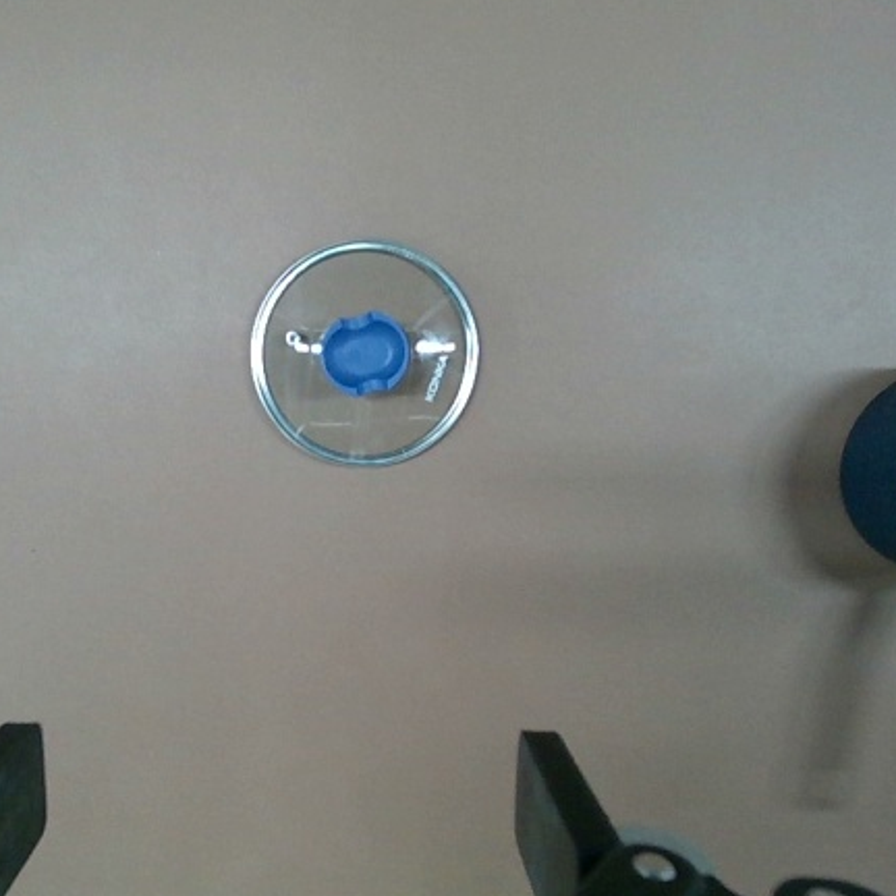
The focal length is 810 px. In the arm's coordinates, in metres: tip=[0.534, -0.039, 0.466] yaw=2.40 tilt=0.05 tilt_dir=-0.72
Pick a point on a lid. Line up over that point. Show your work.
Lid: pixel (364, 357)
Where the gripper would land: (348, 499)
Offset right in the picture ≈ 0.015 m
Offset up in the picture ≈ 0.107 m
Picture right, in the arm's axes = (cos(yaw), sin(yaw)) = (cos(2.40), sin(2.40)) = (-0.737, 0.675)
Picture up, in the arm's axes = (-sin(yaw), cos(yaw)) = (-0.675, -0.737)
Move = offset right × picture right + offset up × picture up = 0.015 × (-0.737, 0.675) + 0.107 × (-0.675, -0.737) = (-0.083, -0.069) m
Goal = tip + move = (0.534, -0.039) + (-0.083, -0.069) = (0.451, -0.108) m
Distance to move = √((-0.083)² + (-0.069)²) = 0.108 m
Already lined up (within 0.02 m)? 0.108 ≥ 0.02, so no
